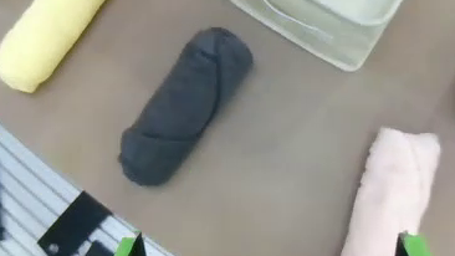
What is the longest dimension of the dark grey roll? Answer: 20.9 cm
Judging by the image, how wide do you think the dark grey roll is? Answer: 7.4 cm
